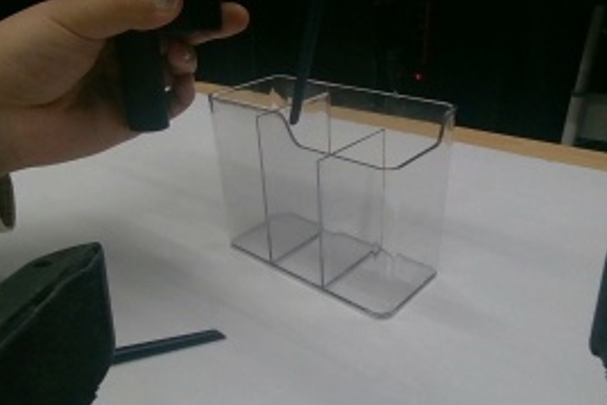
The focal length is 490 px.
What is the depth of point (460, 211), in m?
0.36
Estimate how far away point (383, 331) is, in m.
0.25
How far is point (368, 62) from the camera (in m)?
1.64
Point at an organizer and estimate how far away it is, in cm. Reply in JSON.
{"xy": [334, 177], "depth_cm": 23.8}
